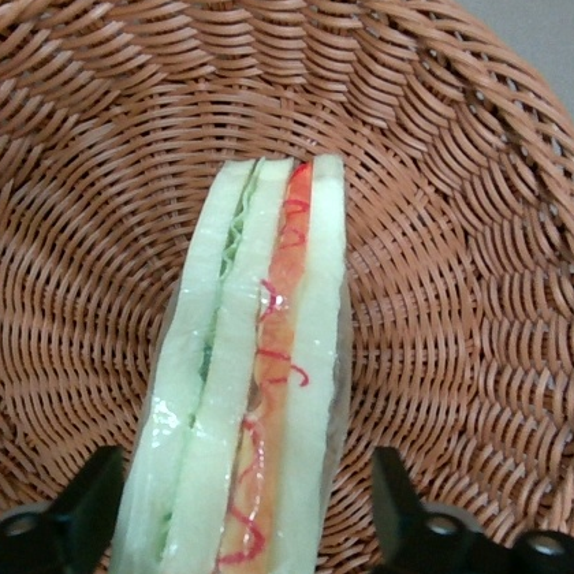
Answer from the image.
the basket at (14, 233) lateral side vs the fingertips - left
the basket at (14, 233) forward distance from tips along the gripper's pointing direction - 79mm
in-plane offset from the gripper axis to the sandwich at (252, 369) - right: 2mm and up: 35mm
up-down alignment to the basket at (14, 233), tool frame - up: 67mm
